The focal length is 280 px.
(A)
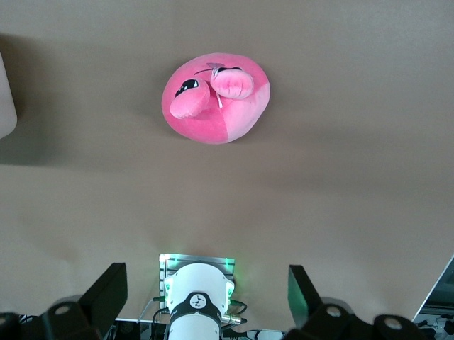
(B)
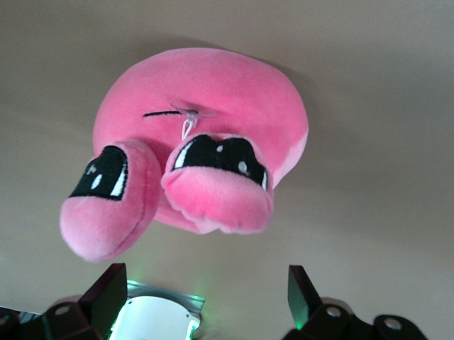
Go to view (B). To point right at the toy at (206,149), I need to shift 0 cm to the left and 7 cm up.
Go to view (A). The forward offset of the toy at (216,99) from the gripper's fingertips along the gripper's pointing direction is 23 cm.
